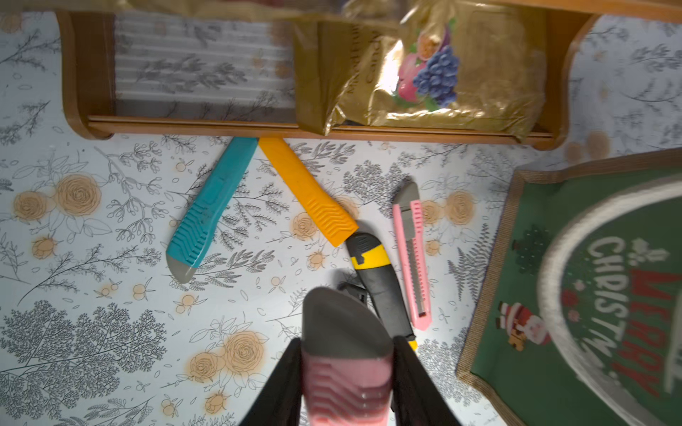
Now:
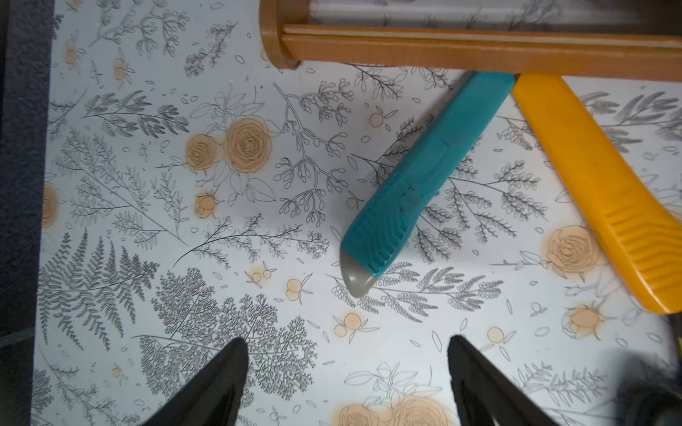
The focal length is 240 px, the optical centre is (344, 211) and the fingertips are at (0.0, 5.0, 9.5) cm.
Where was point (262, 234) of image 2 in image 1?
[104, 258]
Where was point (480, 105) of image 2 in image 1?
[239, 155]
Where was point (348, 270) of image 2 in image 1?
[174, 268]
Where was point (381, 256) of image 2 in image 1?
[194, 253]
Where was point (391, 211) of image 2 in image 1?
[194, 224]
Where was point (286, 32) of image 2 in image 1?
[90, 119]
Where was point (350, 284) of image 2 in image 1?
[178, 276]
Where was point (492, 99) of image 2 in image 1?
[246, 151]
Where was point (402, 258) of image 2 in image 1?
[214, 251]
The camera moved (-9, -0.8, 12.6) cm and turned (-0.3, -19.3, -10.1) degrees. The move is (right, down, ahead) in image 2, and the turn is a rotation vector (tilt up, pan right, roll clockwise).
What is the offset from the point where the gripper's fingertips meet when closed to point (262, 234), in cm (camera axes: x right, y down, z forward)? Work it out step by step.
In image 1: (104, 258)
Lens distortion: small
With the camera's turn undone = (104, 258) rotated by (0.3, 19.3, 10.1) degrees = (225, 219)
Shift in x = 225 - 262 = -37 px
Pixels from centre = 225 - 344 = -119 px
Depth = (focal length × move right - pixels from centre × move ahead) / shift = (240 × (-9) - (-119) × 12.6) / (-37) = (-2160 - (-1499.4)) / (-37) = -660.6 / (-37) = 17.9 cm
Right of the camera = (x - centre x) × depth / focal length = (262 - 344) × 17.9 / 240 = -6.1 cm
Down from the camera = (y - centre y) × depth / focal length = (234 - 211) × 17.9 / 240 = 1.7 cm
From the fingertips = (right, down, depth) - fingertips = (-6.1, 1.7, 17.9) - (0.0, 5.0, 9.5) = (-6.1, -3.3, 8.4) cm
Between the fingers? no
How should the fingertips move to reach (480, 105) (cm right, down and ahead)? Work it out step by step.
In image 1: (239, 155)
Lens distortion: small
With the camera's turn undone = (239, 155) rotated by (0.3, 19.3, 10.1) degrees = (336, 148)
Shift in x = 336 - 480 = -144 px
Pixels from centre = 336 - 344 = -8 px
Depth = (focal length × move right - pixels from centre × move ahead) / shift = (240 × (-9) - (-8) × 12.6) / (-144) = (-2160 - (-100.8)) / (-144) = -2059.2 / (-144) = 14.3 cm
Right of the camera ≈ 8.1 cm
Down from the camera ≈ -6.0 cm
From the fingertips = (right, down, depth) - fingertips = (8.1, -6.0, 14.3) - (0.0, 5.0, 9.5) = (8.1, -11.0, 4.8) cm
Between the fingers? no
